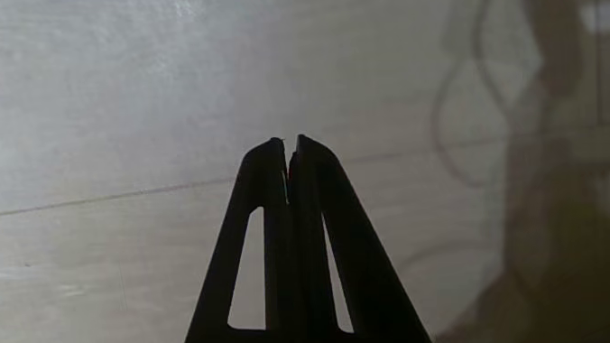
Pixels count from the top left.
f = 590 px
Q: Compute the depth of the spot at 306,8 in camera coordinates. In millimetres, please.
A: 445 millimetres
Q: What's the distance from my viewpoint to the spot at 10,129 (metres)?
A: 0.482 metres
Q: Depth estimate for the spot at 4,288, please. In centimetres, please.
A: 52.9 centimetres
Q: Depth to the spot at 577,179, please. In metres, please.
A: 0.478 metres
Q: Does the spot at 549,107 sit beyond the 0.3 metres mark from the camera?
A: yes
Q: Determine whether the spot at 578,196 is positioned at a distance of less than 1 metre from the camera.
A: yes
